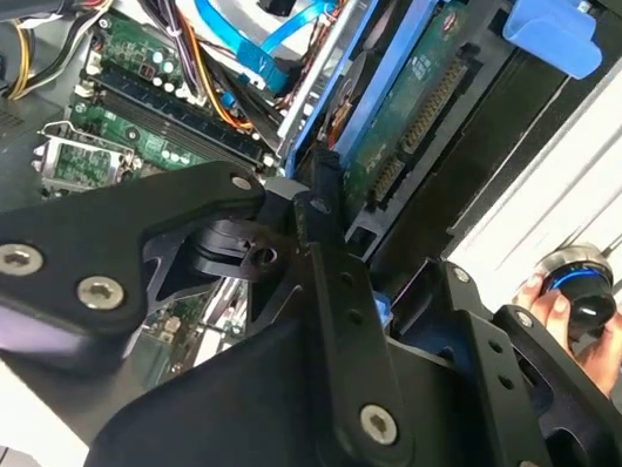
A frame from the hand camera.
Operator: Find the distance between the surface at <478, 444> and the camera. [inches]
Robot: About 2.8 inches from the camera.
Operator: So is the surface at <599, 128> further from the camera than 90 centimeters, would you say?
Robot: no
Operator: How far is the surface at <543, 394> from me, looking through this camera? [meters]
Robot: Estimated at 0.102 meters.
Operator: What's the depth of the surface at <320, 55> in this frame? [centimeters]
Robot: Estimated at 21.4 centimeters.
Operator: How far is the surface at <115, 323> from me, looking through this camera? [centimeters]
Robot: Estimated at 6.4 centimeters.
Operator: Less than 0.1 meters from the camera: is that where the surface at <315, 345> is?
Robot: yes
